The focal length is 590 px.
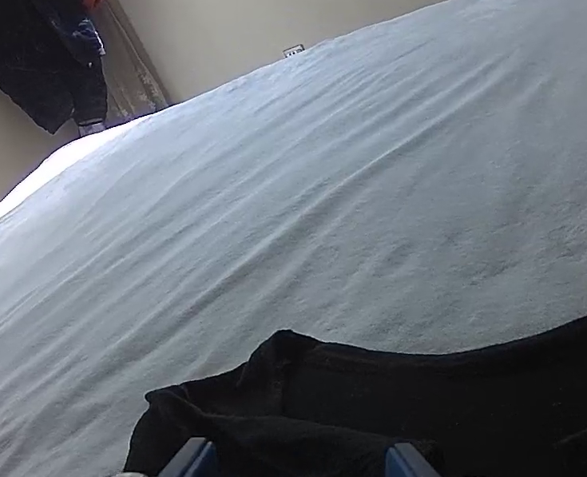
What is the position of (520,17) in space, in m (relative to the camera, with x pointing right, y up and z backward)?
(0.306, 0.309, -0.737)

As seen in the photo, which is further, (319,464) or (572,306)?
(572,306)

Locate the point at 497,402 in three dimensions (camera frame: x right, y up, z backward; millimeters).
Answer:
(76, -59, -206)

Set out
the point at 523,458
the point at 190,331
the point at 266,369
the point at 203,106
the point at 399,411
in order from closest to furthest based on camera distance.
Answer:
the point at 523,458, the point at 399,411, the point at 266,369, the point at 190,331, the point at 203,106

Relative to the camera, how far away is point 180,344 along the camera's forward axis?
363 millimetres

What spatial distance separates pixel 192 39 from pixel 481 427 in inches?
93.89

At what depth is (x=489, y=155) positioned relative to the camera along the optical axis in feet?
1.326

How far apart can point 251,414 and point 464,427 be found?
102 mm

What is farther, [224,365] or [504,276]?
[224,365]

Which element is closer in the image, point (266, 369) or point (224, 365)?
point (266, 369)

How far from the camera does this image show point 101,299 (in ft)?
1.616

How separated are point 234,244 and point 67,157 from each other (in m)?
1.135

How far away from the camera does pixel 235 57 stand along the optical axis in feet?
7.716

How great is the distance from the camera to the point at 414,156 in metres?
0.457

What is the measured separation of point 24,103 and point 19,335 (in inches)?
71.91

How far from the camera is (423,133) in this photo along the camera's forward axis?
1.634 feet

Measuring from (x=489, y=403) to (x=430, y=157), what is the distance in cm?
26.8

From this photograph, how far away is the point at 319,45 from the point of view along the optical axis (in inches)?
48.21

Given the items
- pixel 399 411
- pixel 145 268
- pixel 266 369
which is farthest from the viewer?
pixel 145 268

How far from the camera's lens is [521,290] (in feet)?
0.860

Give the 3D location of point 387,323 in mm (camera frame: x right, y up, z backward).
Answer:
(46, -41, -285)

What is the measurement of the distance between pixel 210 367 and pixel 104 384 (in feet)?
0.279

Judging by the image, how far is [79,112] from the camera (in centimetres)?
213.6
